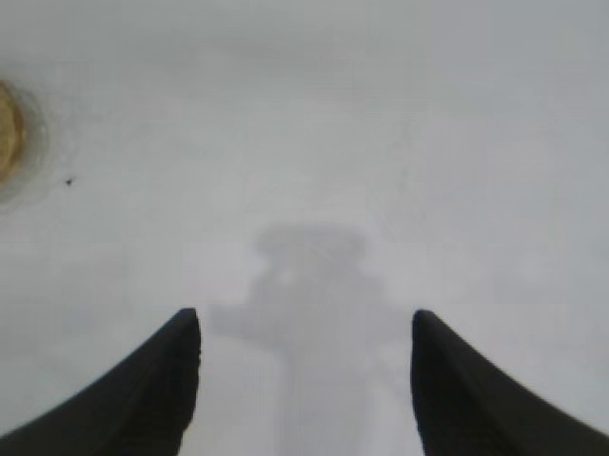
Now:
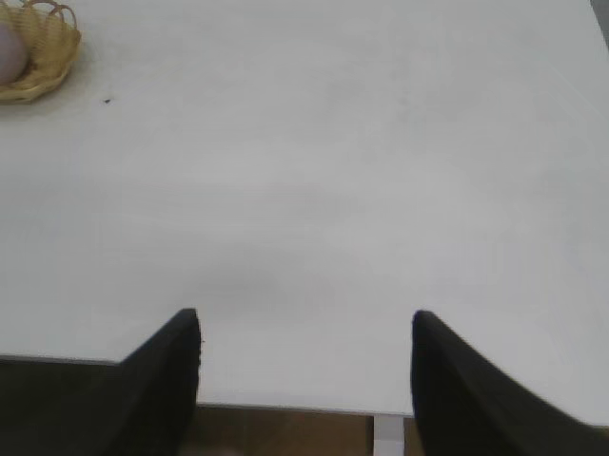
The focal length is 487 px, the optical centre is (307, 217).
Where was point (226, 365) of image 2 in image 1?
out of view
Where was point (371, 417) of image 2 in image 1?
out of view
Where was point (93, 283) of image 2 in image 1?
hidden
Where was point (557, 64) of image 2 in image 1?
[573, 130]
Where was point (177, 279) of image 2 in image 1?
hidden
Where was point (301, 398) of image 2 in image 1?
out of view
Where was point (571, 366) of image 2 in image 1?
out of view
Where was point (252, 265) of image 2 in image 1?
[246, 391]
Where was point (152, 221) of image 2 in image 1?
hidden
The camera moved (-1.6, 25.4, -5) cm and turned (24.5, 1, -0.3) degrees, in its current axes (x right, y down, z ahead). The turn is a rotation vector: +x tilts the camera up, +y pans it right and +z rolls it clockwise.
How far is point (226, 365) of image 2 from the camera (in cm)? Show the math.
Match in image 1: out of view, so can't triangulate
Depth ≈ 31.1 cm
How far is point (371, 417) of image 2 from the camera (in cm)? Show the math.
Match in image 1: out of view, so can't triangulate
Depth ≈ 30.2 cm
